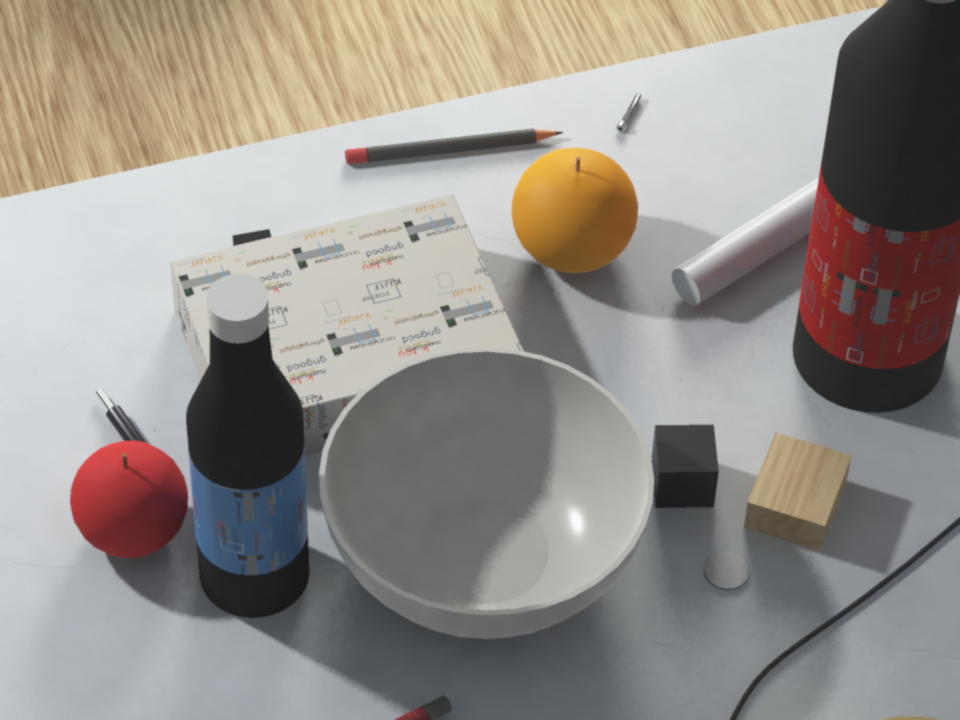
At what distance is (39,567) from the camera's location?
1663mm

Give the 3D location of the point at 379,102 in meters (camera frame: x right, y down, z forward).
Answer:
(-0.091, -0.232, 2.755)

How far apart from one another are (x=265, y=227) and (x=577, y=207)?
0.197m

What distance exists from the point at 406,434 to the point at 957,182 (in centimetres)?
33.2

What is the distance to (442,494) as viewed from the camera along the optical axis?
5.554 feet

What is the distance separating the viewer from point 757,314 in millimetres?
1788

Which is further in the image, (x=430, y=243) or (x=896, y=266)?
(x=430, y=243)

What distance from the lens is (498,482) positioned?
66.85 inches

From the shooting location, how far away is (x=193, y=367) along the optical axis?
69.06 inches

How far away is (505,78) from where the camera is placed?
9.112ft

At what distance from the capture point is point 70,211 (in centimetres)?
182.8

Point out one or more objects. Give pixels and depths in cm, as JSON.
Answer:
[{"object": "bottle", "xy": [247, 461], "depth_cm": 153.8}, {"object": "plug", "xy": [120, 419], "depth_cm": 171.7}]

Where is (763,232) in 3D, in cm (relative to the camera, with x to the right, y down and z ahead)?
(16.7, -7.5, 179.6)

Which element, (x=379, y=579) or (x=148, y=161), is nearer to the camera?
(x=379, y=579)

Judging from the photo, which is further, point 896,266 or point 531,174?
point 531,174

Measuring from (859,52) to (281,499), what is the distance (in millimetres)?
377

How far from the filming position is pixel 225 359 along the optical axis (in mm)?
1501

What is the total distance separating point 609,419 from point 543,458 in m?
0.052
